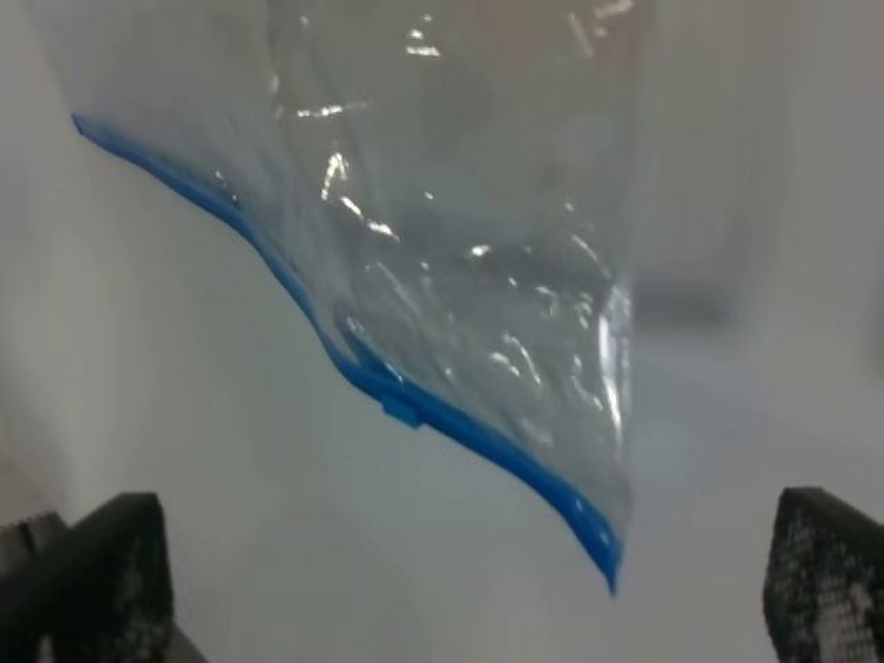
Would you need to slide right to line up with the blue strip at <582, 517>? True or false?
Answer: True
Is the blue strip at <582, 517> beyond where the jaws end up after a 0.05 m advance along their pointing direction? True or false?
Answer: True
